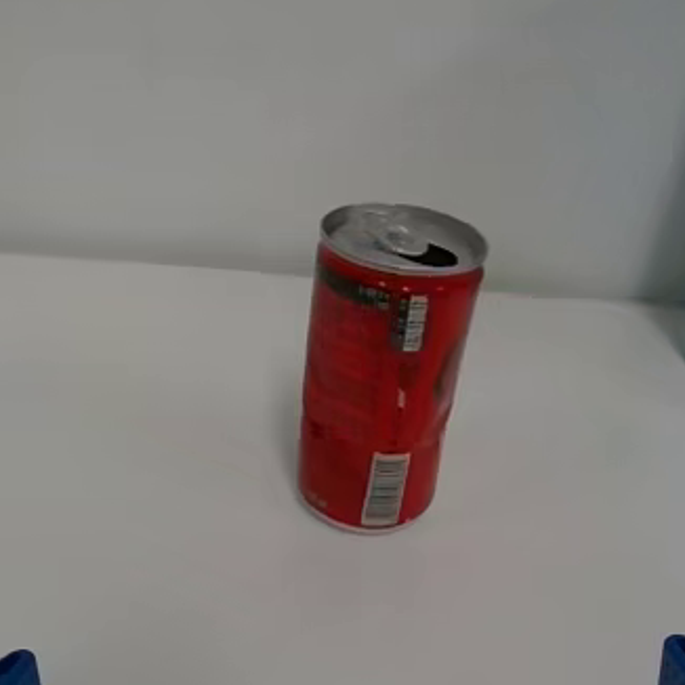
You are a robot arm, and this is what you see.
the red can at x=391, y=316 observed depth:
239 mm
length of the red can at x=391, y=316:
109 mm
the red can at x=391, y=316 width estimate:
47 mm
